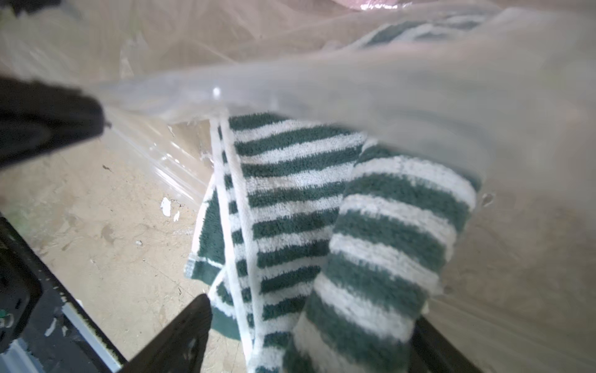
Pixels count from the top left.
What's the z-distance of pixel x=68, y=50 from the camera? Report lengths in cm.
Approximately 26.8 cm.

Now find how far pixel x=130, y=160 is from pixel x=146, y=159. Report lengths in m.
Approximately 0.022 m.

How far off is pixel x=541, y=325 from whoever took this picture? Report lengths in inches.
Approximately 4.8 in.

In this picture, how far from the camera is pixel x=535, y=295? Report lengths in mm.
Approximately 124 mm.

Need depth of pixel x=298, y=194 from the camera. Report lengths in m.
Approximately 0.124 m.

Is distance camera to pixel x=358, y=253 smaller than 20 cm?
Yes.

